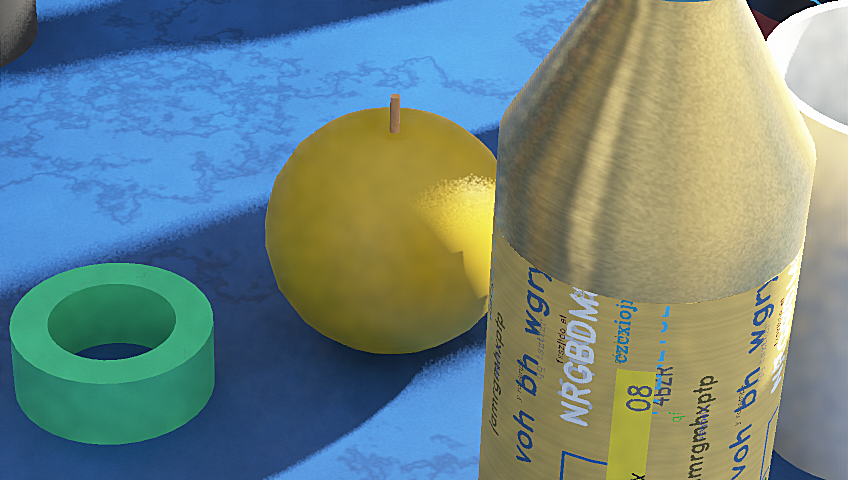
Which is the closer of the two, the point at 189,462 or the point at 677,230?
the point at 677,230

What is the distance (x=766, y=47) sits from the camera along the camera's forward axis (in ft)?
1.447

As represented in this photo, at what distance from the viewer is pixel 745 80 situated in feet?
1.413

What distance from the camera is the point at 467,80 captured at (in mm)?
708

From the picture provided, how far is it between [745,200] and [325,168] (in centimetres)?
15.7

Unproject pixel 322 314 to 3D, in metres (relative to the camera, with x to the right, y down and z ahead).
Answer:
(-0.025, 0.019, 0.569)

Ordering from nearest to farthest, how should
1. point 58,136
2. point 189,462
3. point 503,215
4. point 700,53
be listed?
point 700,53
point 503,215
point 189,462
point 58,136

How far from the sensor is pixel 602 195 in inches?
16.94

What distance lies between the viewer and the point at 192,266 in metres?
0.622

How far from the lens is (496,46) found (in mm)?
726

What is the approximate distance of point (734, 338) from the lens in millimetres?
448

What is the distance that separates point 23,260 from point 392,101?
12.4 centimetres

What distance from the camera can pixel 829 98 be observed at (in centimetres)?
55.0

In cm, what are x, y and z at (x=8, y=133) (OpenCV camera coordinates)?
(-12.3, -3.2, 67.5)

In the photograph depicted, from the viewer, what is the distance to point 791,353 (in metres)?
0.540

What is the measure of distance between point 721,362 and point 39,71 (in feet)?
1.050

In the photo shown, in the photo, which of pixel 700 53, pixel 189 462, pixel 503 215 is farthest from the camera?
pixel 189 462

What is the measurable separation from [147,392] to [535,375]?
0.129m

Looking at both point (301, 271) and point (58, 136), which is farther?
point (58, 136)

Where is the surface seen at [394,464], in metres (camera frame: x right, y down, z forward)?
(-0.007, 0.055, 0.556)

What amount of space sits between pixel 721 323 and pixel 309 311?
6.06 inches

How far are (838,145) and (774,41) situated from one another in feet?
0.131
